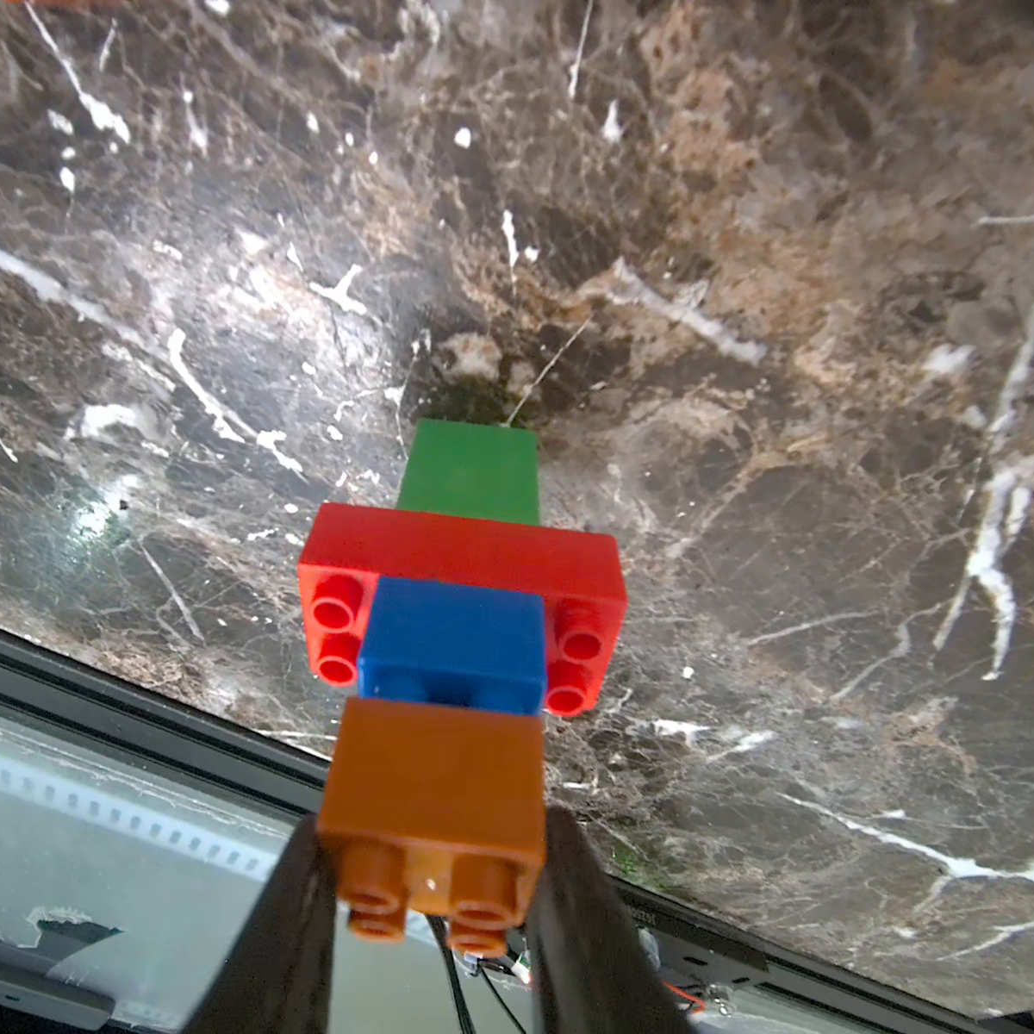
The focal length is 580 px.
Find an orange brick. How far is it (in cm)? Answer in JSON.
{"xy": [430, 816], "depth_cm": 8.3}
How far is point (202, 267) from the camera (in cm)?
14.0
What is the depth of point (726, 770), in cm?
23.5
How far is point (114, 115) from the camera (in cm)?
12.3
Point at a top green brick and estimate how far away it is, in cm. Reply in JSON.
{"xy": [470, 471], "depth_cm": 14.2}
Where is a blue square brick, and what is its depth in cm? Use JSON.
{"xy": [452, 640], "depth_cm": 10.2}
